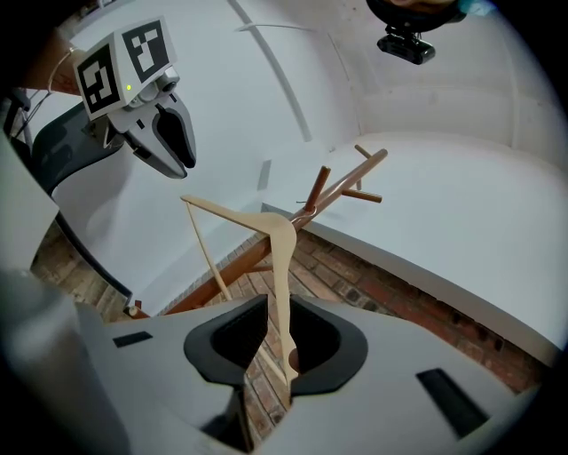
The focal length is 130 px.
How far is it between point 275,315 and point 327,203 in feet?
1.355

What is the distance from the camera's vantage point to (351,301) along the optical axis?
0.348 metres

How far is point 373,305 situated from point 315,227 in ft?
1.101

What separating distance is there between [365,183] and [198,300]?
68.3 cm

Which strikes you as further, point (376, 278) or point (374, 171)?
point (374, 171)

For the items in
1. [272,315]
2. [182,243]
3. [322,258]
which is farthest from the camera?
[182,243]

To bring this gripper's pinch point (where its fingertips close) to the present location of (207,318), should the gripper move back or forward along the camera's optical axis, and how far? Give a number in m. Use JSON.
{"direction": "back", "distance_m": 0.043}

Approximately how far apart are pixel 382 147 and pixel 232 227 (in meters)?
1.173

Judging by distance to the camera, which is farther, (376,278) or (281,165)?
(281,165)

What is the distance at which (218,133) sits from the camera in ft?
2.183

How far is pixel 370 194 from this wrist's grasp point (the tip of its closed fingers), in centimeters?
27.2

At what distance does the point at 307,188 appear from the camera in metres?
0.749

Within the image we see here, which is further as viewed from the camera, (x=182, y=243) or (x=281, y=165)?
(x=281, y=165)

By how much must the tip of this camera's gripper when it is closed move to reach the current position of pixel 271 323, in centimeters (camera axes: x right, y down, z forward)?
(-4.0, 28.5, 29.6)

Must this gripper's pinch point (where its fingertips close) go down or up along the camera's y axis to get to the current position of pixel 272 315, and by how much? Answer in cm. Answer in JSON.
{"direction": "down", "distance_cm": 26.7}

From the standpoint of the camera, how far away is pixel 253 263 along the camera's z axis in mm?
229

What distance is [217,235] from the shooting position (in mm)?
778

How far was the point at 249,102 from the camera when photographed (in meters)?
0.683

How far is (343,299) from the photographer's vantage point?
0.364 m

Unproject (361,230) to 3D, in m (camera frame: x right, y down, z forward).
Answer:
(0.225, 0.013, 0.361)

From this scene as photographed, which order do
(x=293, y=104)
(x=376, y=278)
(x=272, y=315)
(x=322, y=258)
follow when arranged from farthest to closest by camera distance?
1. (x=293, y=104)
2. (x=322, y=258)
3. (x=272, y=315)
4. (x=376, y=278)

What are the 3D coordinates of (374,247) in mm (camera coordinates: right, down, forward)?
(234, 56, 308)

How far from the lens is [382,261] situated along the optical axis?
0.311 meters

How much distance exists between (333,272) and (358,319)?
427mm

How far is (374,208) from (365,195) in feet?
0.613

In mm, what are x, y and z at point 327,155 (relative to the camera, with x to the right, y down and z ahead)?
(372, -626, 1073)

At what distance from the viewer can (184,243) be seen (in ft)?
2.260
